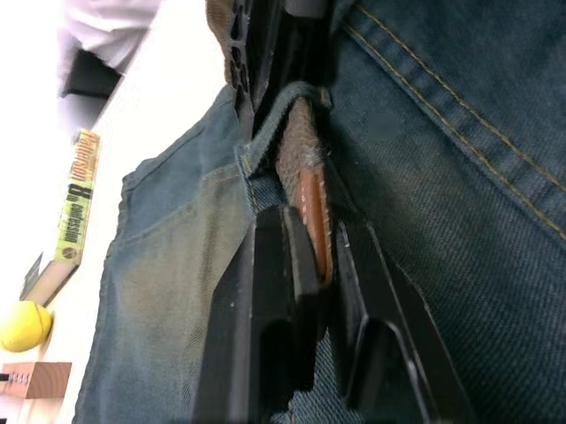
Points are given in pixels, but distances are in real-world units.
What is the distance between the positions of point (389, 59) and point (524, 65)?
1.64 inches

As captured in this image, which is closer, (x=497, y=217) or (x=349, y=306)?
(x=349, y=306)

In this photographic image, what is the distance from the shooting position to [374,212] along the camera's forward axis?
107 millimetres

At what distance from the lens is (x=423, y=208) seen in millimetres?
96

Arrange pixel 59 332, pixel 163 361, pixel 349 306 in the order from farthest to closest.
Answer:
pixel 59 332
pixel 163 361
pixel 349 306

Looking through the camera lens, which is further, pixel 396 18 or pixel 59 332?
pixel 59 332

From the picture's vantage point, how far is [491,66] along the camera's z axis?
3.64 inches

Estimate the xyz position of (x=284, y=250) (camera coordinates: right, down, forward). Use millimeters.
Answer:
(1, 7, 66)

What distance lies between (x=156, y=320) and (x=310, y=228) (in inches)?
7.07

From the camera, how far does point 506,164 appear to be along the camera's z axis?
0.083 m

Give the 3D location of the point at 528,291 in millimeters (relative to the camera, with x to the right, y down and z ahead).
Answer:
(54, 17, 74)

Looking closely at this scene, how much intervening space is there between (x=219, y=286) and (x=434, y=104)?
0.080 meters

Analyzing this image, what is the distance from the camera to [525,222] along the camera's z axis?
0.078m

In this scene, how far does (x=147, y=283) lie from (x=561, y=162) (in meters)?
0.241

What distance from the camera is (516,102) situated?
0.086m

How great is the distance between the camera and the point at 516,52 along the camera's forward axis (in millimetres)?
88

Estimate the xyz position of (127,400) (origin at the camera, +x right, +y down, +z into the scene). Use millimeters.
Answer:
(-97, 119, 216)

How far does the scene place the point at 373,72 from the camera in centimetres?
12.1

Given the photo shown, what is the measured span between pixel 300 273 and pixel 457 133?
6.2cm

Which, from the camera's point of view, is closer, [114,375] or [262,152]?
[262,152]

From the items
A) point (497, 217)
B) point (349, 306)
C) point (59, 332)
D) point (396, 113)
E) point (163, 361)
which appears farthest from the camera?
point (59, 332)

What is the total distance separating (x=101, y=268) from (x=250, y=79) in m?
0.322

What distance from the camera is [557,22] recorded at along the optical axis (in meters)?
0.083
